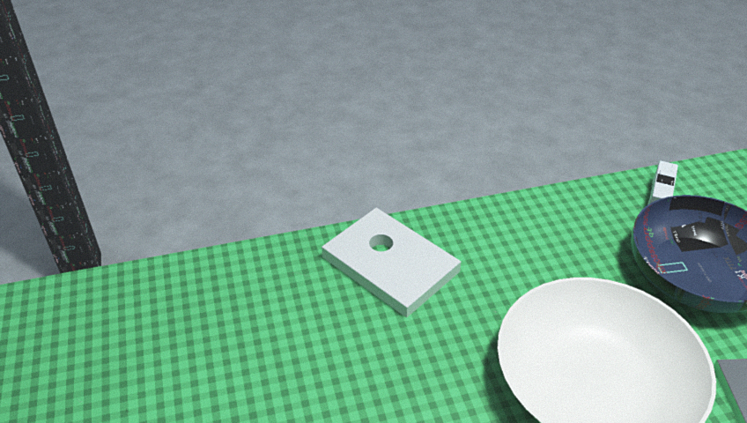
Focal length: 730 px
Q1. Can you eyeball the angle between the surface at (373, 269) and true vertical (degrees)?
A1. About 90 degrees.

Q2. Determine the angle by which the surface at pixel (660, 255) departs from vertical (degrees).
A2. About 90 degrees.

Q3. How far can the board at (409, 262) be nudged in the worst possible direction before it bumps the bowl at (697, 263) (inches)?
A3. About 6.8 inches.

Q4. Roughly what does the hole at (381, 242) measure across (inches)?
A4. About 1.0 inches.

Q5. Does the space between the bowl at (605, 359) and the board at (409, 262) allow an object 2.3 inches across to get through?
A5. Yes.

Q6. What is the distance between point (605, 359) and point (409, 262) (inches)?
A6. About 8.2 inches.

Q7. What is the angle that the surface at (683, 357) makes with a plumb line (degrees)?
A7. About 43 degrees.

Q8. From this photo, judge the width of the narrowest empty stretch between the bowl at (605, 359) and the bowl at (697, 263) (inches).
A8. About 0.9 inches.

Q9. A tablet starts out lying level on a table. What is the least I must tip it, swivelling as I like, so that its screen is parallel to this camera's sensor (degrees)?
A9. About 47 degrees.

